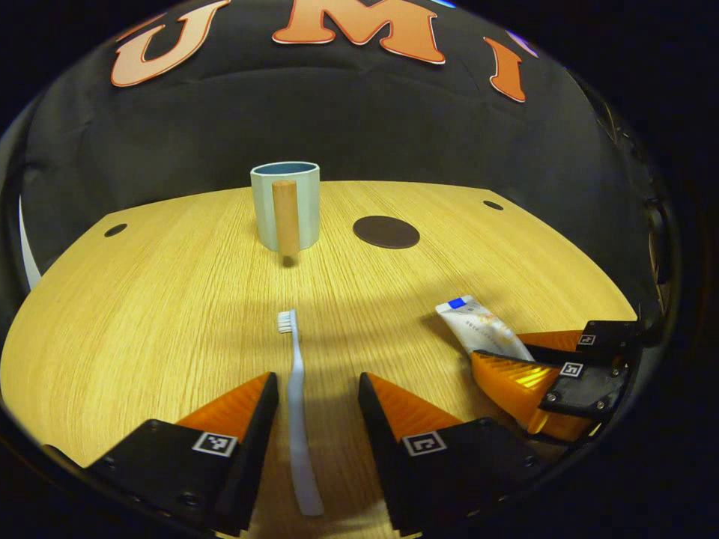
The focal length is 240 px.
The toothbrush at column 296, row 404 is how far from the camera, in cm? Roughly 13.6 cm.
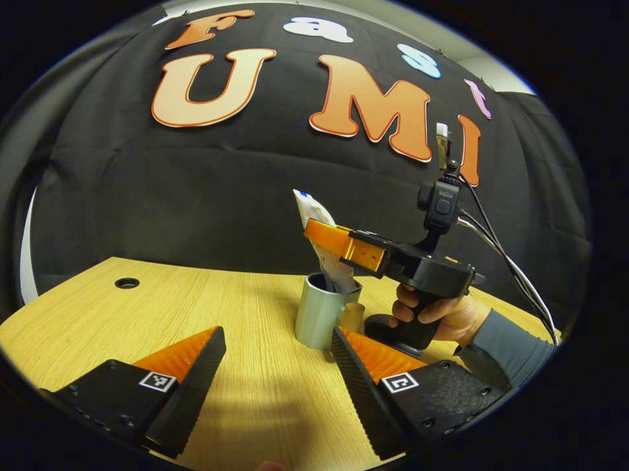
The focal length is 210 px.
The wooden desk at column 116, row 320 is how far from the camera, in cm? Roughly 18.8 cm.
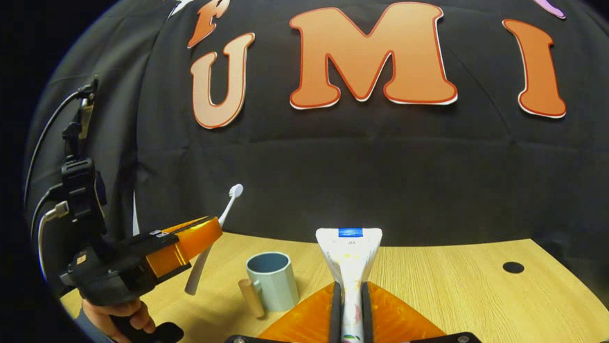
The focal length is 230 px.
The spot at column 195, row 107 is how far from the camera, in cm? Roughly 67.5 cm.
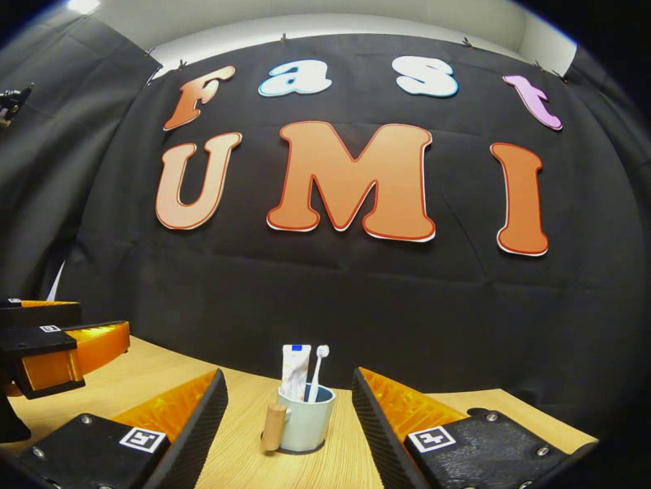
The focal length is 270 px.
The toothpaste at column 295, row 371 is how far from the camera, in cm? Roughly 30.4 cm.
